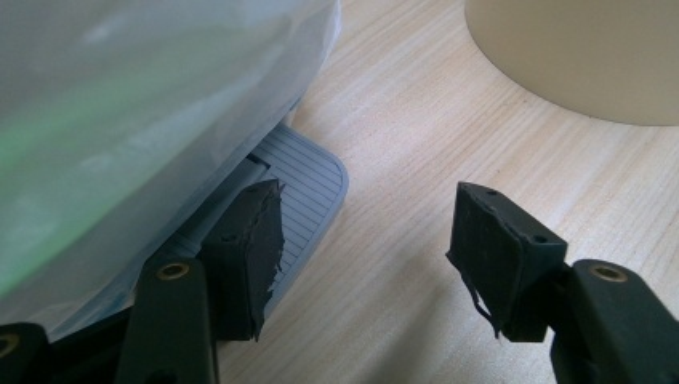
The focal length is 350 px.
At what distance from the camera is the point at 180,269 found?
0.210 ft

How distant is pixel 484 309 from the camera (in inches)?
4.29

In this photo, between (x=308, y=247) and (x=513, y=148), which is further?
(x=513, y=148)

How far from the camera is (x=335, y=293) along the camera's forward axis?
0.112m

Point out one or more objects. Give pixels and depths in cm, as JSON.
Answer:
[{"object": "grey pedal", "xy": [309, 180], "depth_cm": 12.5}]

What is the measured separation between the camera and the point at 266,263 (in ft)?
0.255

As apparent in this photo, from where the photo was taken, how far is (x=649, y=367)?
0.046m

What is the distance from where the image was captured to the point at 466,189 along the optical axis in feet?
0.303

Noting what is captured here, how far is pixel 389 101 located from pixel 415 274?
79 millimetres

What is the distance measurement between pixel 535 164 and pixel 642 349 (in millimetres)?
103

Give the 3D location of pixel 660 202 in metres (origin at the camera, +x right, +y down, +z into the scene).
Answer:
(0.123, 0.004, 0.131)

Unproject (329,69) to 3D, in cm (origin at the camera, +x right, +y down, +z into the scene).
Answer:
(-0.4, -5.8, 16.6)

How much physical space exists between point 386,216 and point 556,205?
65mm

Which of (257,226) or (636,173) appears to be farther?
(636,173)

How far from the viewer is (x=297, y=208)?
120mm

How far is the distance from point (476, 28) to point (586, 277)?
0.155 metres

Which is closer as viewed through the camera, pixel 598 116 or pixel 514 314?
pixel 514 314

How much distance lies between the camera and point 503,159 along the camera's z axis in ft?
0.461
